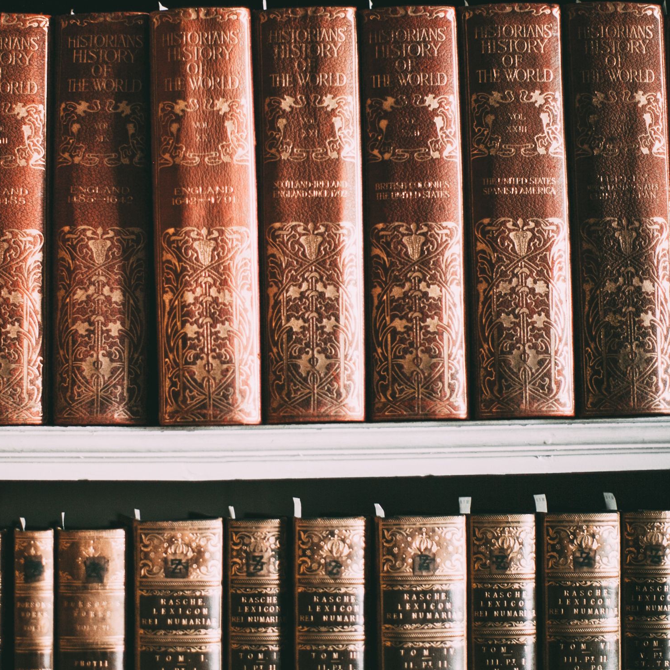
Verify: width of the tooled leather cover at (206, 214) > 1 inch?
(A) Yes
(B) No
(A) Yes
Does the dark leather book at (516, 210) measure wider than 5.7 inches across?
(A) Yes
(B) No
(B) No
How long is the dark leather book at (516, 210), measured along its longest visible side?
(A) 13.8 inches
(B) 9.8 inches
(B) 9.8 inches
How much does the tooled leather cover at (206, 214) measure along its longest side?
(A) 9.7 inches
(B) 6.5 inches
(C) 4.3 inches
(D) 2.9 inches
(A) 9.7 inches
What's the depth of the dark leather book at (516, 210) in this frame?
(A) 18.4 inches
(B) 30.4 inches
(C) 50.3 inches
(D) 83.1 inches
(B) 30.4 inches
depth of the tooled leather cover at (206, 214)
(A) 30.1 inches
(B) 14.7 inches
(A) 30.1 inches
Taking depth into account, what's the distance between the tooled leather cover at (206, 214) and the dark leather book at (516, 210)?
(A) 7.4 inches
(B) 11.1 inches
(A) 7.4 inches
